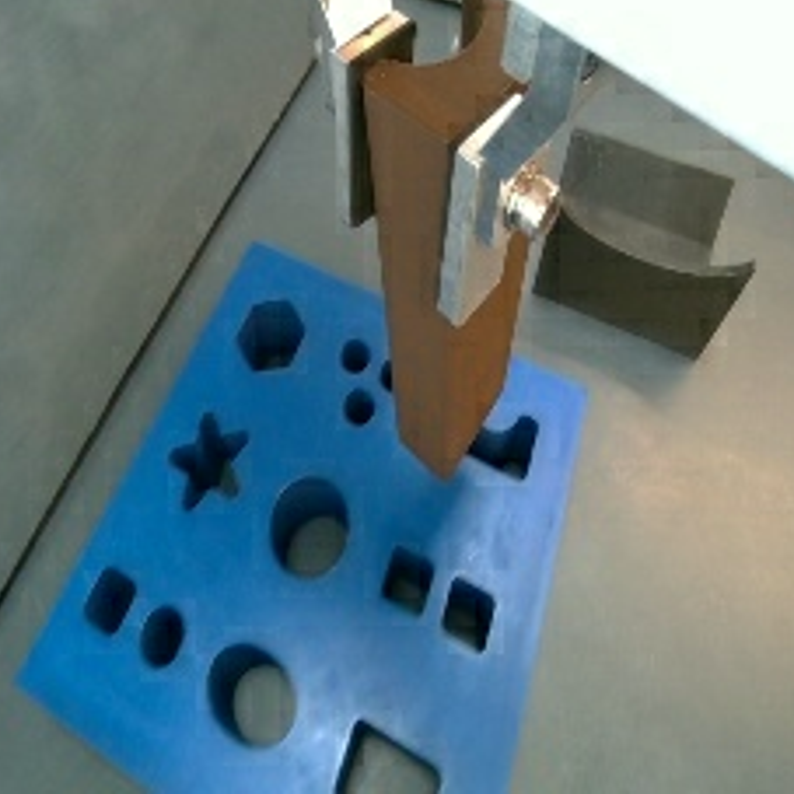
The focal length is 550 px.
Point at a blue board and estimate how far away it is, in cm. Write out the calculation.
Position in the image: (201, 571)
Edge pixels: (125, 481), (534, 663)
Span in the image = sqrt((534 - 125)^2 + (663 - 481)^2) = 448 px
Actual span: about 22.9 cm
Depth = focal length * actual span / span in the image = 550 * 22.9 / 448 = 28.1 cm
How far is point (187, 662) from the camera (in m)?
0.267
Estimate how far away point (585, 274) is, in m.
0.377
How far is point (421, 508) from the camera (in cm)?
29.5
